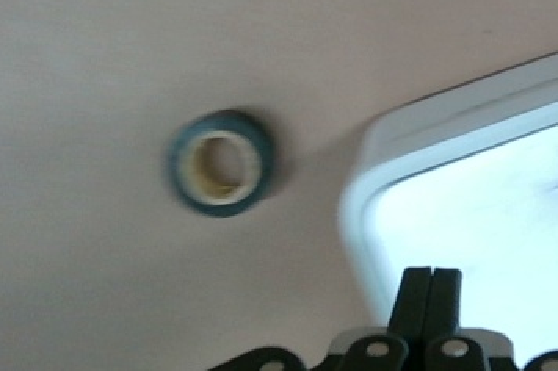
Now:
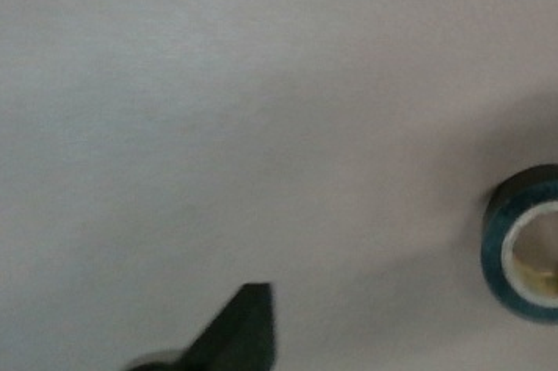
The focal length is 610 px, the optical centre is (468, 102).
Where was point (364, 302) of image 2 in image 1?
[99, 209]
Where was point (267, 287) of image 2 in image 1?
on the gripper
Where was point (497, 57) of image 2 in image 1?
[185, 37]
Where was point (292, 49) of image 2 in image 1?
[40, 28]
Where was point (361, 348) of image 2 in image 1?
[98, 243]
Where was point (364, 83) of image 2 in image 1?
[93, 53]
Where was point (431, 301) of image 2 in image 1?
[148, 207]
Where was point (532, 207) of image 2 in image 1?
[201, 134]
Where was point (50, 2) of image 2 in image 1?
out of view
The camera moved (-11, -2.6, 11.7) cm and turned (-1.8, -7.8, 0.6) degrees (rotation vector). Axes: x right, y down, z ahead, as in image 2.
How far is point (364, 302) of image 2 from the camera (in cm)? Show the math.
In image 1: (99, 209)
Lens distortion: small
Without the rotation = (99, 209) rotated by (1.8, 7.8, -0.6) degrees = (207, 186)
Parallax in x = 207 − 364 = -157 px
Pixels from centre = 207 − 468 = -261 px
Depth = (focal length × move right − pixels from centre × move ahead) / parallax = (610 × (-11) − (-261) × 11.7) / (-157) = (-6710 − (-3053.7)) / (-157) = -3656.3 / (-157) = 23.3 cm
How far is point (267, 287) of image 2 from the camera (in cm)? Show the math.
In image 1: it moves with the camera, so can't triangulate
Depth by eye ≈ 15.0 cm
